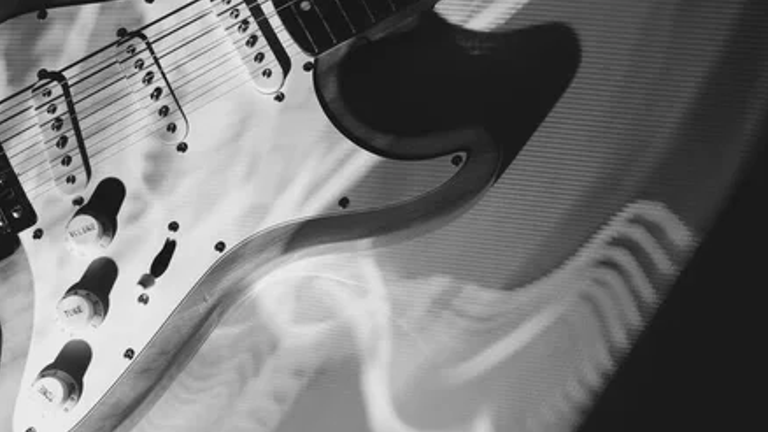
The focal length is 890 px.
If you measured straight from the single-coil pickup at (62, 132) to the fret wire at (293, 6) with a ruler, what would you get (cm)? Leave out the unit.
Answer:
15.5
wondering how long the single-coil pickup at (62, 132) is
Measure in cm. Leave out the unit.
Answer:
7.4
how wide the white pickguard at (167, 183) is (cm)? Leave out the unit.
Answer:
18.4
